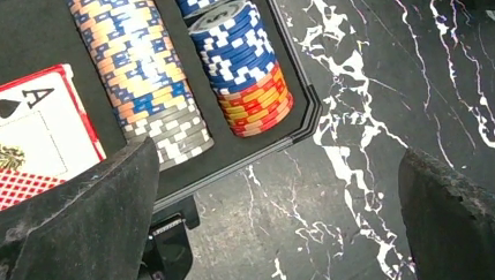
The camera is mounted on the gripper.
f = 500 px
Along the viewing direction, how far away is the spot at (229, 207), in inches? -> 12.9 in
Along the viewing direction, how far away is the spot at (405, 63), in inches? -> 14.5 in
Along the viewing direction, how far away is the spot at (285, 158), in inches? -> 13.4 in
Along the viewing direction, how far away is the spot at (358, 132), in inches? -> 14.0 in
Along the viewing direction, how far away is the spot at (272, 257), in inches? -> 13.2 in
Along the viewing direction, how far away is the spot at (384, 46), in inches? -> 14.3 in
